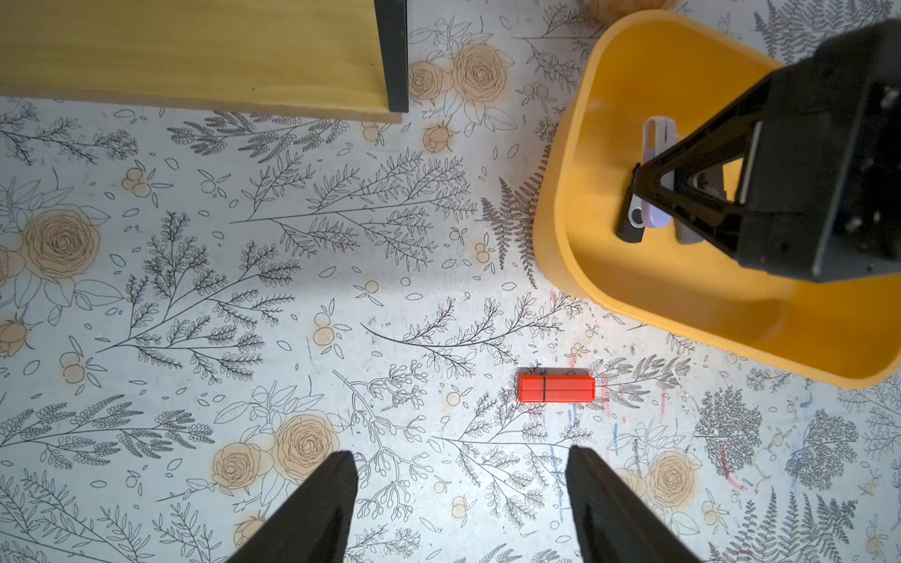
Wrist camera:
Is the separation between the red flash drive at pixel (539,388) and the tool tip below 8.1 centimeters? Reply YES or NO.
NO
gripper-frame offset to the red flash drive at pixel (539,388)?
right by 5.7 centimeters / down by 7.0 centimeters / forward by 10.1 centimeters
